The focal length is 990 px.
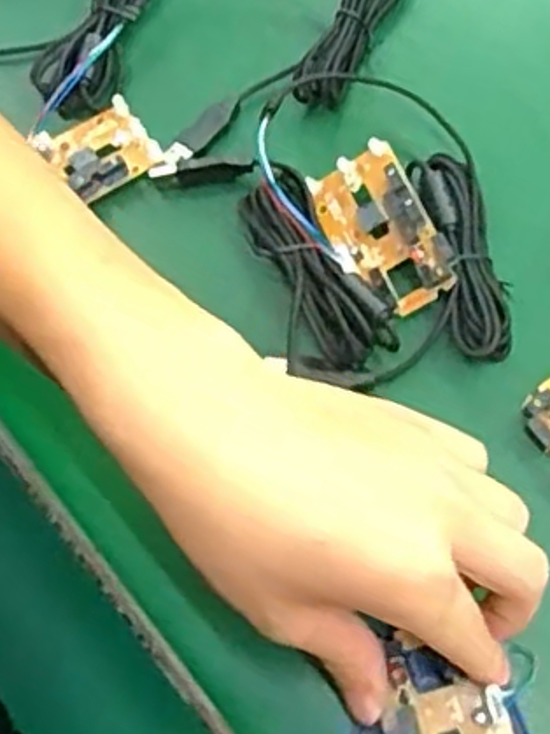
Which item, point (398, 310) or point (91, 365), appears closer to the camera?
point (91, 365)

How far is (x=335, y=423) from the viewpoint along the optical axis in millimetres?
324

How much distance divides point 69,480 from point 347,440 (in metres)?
0.152

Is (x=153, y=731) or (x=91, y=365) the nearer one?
(x=91, y=365)

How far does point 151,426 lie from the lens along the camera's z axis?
1.013ft

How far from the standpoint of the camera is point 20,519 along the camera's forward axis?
412 millimetres

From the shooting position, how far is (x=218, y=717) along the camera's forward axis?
0.387m

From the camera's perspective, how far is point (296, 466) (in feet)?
1.016

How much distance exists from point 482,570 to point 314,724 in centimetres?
10.1

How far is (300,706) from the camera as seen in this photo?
0.383 meters

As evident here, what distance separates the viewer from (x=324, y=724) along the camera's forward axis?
379mm

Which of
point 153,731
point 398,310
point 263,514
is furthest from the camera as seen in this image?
point 398,310

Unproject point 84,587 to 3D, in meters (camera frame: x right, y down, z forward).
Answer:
(-0.074, 0.085, 0.404)

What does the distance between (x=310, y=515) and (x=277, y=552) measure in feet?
0.049

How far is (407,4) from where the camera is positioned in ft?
1.618

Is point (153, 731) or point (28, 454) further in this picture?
point (28, 454)

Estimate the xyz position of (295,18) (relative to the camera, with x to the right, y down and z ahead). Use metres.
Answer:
(0.010, -0.181, 0.498)

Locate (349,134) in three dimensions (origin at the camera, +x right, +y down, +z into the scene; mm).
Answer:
(36, -112, 465)

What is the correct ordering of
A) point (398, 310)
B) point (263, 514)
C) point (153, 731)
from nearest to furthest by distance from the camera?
point (263, 514) → point (153, 731) → point (398, 310)

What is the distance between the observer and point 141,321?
1.056 ft

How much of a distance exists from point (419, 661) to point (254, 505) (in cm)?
11.2

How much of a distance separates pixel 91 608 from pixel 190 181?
0.626 ft

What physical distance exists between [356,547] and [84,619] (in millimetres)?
144
